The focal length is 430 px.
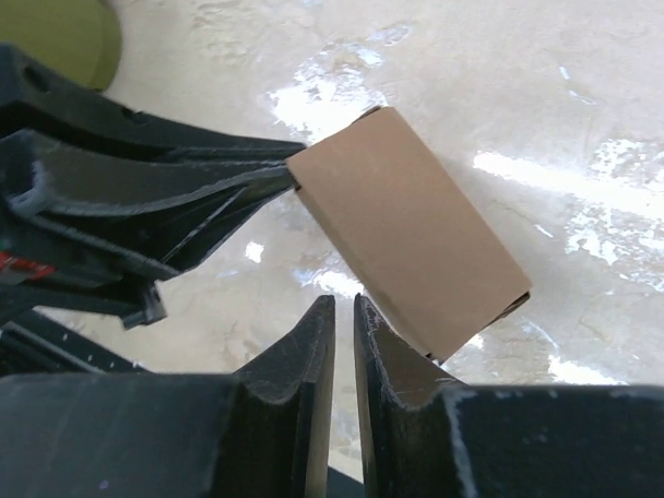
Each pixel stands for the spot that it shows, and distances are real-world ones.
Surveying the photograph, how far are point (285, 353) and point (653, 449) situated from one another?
72 mm

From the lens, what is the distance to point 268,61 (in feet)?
1.104

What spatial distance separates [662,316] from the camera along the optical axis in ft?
0.824

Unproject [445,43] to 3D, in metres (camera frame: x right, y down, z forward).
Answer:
(0.076, -0.139, 0.287)

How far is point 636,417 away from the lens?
1.22 inches

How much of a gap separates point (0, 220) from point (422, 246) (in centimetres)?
14.2

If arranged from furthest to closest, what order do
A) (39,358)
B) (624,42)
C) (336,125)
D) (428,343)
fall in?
1. (39,358)
2. (336,125)
3. (624,42)
4. (428,343)

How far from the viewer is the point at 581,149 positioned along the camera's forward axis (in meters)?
0.261

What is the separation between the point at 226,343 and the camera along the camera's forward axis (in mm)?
370

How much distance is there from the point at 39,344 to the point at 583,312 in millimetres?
505

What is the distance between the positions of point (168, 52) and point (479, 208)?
290 millimetres

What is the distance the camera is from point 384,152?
195mm

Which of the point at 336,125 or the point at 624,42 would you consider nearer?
the point at 624,42

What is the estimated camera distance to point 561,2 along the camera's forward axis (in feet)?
0.852

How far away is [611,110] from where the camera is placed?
0.254 m

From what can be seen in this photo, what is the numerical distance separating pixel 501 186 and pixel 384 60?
0.120 metres

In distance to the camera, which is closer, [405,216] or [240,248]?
[405,216]

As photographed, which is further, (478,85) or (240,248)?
(240,248)

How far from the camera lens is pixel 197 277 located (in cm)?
37.6

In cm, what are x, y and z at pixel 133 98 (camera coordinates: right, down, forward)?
(-17.7, -13.4, 38.8)

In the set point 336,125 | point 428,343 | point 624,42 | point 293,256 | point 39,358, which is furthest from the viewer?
point 39,358

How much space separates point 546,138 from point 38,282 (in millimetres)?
275

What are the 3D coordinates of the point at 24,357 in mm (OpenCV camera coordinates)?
(-319, 113, 450)
